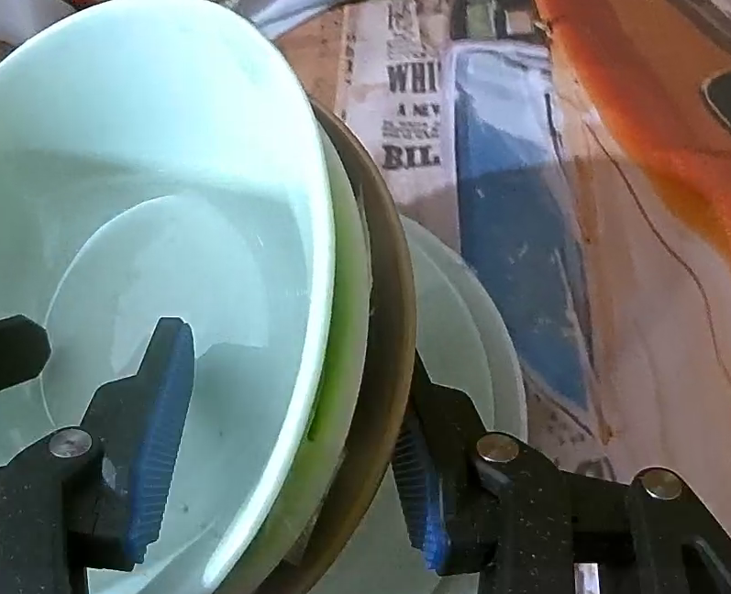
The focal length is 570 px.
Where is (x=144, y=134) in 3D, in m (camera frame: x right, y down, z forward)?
(-0.058, -0.042, 0.136)

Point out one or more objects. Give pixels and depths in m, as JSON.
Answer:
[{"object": "newspaper-lined shelf", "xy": [706, 190], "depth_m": 0.211}, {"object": "pale plate", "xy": [468, 327], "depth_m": 0.171}]

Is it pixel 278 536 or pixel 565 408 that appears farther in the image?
pixel 565 408

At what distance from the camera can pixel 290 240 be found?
12.2 cm

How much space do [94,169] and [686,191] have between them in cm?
22.9

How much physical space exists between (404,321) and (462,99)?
0.742ft

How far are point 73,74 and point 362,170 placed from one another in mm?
85

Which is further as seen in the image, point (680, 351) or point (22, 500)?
point (680, 351)

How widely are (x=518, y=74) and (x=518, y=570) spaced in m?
0.285

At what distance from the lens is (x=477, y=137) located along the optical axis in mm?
270

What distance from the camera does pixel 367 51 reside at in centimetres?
33.1

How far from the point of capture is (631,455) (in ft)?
0.530

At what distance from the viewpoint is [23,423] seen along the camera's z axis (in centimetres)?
13.9

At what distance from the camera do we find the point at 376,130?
0.931ft

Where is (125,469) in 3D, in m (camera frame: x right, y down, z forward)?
(-0.034, 0.026, 0.075)

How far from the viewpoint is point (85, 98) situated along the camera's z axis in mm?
130

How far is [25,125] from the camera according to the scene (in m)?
0.132

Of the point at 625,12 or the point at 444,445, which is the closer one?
the point at 444,445
